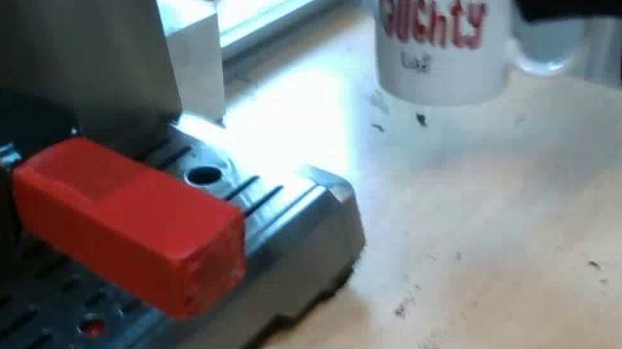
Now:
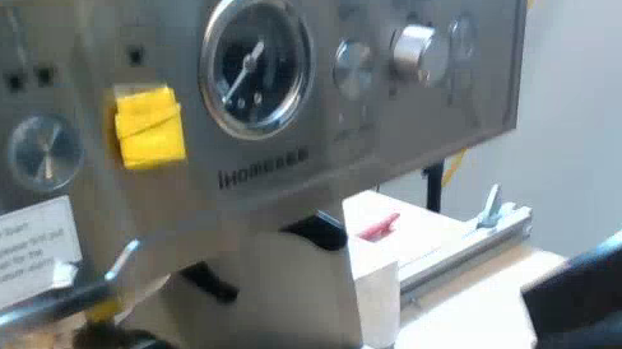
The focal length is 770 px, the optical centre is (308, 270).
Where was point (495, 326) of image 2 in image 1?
[327, 96]
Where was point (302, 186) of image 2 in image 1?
out of view
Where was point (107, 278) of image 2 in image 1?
out of view
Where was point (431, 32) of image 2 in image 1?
out of view
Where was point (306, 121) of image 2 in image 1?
out of view
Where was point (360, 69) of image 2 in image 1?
out of view
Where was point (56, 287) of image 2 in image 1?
out of view
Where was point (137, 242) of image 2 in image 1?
out of view
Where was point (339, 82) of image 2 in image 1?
out of view
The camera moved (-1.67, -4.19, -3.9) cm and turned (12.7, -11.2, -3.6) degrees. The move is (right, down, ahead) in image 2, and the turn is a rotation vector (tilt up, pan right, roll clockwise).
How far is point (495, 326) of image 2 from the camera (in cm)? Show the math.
In image 1: (327, 96)
Lens distortion: small
Corrected for the turn = (327, 96) rotated by (-12.7, 11.2, 3.6) degrees = (484, 274)
Disparity in y = 274 − 326 = -52 px
Pixels from centre = 274 − 270 = 4 px
Depth = (focal length × move down − pixels from centre × move ahead) ÷ disparity = (770 × (-4.19) − 4 × (-3.9)) ÷ (-52) = (-3226.3 − (-15.6)) ÷ (-52) = -3210.7 ÷ (-52) = 61.7 cm
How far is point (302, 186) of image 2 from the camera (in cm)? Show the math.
In image 1: out of view, so can't triangulate
Depth by eye ≈ 27.8 cm
